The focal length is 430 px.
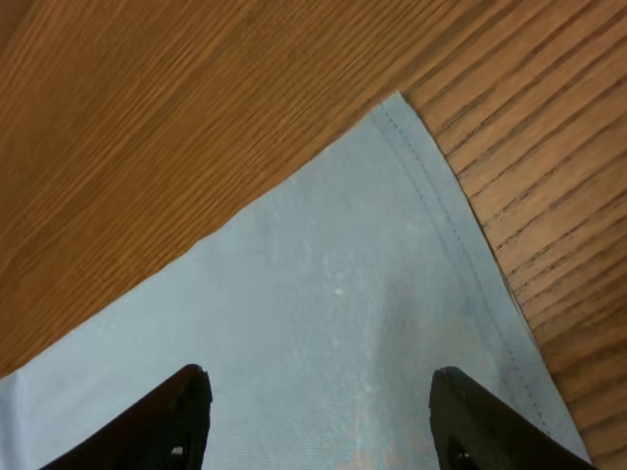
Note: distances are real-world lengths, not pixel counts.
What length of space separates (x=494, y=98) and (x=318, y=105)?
0.251 ft

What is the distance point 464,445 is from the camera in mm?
76

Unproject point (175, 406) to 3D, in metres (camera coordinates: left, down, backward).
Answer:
(0.024, 0.030, -0.075)

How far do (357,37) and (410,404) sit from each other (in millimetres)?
158

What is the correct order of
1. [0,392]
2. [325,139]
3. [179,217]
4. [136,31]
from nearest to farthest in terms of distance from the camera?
[325,139] → [179,217] → [136,31] → [0,392]

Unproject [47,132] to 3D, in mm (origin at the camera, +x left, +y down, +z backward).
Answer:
(187, -72, -298)

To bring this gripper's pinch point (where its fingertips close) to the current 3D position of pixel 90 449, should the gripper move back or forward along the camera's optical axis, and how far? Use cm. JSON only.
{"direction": "back", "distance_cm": 3.7}

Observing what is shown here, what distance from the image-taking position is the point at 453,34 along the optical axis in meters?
0.168

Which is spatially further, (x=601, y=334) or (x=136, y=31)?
(x=136, y=31)

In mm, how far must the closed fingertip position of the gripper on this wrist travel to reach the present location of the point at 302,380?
100

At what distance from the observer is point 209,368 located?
21.5 centimetres

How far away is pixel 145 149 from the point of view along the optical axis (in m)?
0.249

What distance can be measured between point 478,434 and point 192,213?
0.189 metres

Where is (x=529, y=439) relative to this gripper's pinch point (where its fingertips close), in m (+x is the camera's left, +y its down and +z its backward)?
(-0.030, -0.005, 0.034)

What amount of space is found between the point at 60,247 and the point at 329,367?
0.674 ft

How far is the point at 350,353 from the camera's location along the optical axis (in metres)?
0.180

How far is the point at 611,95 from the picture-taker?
0.141 m

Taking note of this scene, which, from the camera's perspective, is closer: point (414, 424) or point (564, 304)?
point (564, 304)

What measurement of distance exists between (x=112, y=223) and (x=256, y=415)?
0.474 ft

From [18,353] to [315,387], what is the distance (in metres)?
0.233

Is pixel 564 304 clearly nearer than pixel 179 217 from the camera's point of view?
Yes

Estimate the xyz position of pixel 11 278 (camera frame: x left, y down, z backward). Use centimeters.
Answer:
(21.8, 3.2, -30.5)

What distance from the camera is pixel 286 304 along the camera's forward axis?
19.6 cm

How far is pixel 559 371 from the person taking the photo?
143 mm

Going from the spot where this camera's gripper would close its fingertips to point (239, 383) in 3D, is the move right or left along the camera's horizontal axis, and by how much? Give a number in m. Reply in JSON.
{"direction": "left", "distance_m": 0.037}

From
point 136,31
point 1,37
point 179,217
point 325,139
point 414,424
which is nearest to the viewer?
point 414,424

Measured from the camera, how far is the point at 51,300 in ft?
0.922
